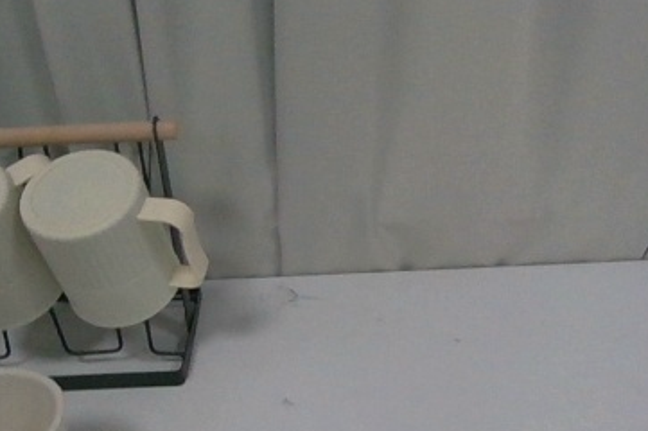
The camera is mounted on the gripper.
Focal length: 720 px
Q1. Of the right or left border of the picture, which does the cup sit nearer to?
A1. left

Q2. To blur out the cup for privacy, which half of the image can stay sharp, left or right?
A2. right

